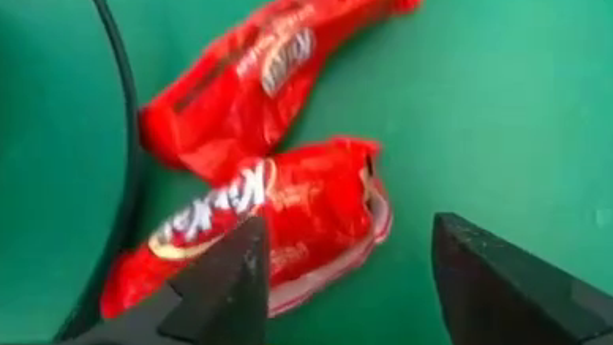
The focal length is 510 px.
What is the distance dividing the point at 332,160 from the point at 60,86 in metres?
0.091

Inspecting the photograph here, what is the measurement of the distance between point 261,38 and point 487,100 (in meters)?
0.062

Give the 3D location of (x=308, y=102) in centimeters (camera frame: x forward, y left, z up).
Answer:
(14.4, -0.1, 2.0)

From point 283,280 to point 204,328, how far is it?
0.060m

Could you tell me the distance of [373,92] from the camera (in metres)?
0.142

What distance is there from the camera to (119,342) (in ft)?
0.191

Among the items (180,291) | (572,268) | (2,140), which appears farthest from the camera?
(2,140)

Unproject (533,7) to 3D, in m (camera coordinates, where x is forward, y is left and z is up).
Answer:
(0.139, -0.062, 0.045)

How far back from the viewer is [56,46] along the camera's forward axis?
0.159 m

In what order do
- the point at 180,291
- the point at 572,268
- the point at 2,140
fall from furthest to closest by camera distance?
the point at 2,140, the point at 572,268, the point at 180,291

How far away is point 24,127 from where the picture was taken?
0.512 ft

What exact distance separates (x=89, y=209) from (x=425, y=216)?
9.5 centimetres

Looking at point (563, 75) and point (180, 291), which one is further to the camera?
point (563, 75)

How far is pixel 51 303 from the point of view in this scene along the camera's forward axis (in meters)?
0.146

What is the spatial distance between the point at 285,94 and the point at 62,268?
82mm

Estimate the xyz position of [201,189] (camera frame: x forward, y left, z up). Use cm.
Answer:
(14.4, 2.9, -0.5)

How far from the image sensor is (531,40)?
5.41 inches

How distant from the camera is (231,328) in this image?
79 millimetres

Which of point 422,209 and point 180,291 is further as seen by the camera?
point 422,209

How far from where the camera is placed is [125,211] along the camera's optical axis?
144mm

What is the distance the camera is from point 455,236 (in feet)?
0.309

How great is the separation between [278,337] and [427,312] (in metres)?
0.039
